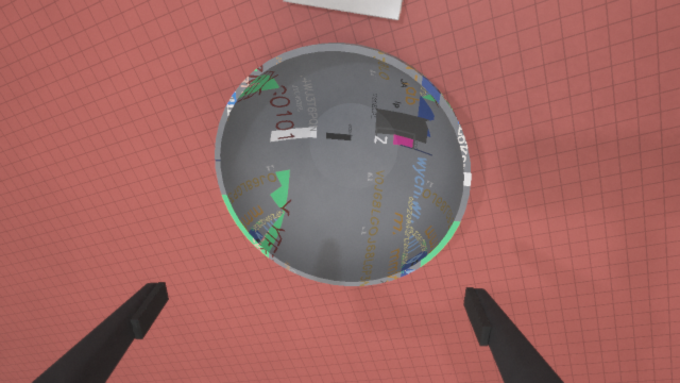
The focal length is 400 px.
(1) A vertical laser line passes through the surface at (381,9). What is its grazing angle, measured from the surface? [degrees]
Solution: 90
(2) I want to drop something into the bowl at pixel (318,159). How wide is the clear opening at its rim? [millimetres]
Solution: 131
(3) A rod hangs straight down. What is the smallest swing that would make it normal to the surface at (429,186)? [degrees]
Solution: 49
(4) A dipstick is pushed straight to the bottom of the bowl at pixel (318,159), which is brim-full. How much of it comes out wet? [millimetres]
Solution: 55
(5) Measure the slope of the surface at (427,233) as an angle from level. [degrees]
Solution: 75
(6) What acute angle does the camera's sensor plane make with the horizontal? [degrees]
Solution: 27
